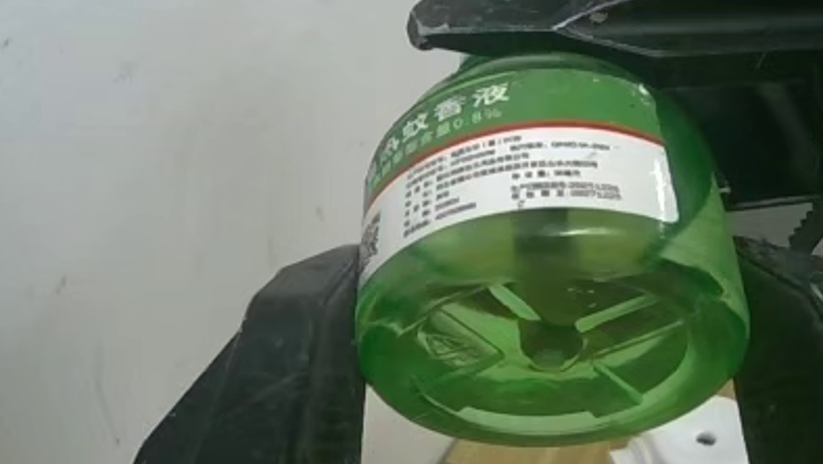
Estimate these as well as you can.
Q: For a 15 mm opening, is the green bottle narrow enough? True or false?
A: False.
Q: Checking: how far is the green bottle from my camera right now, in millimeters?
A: 82 mm.
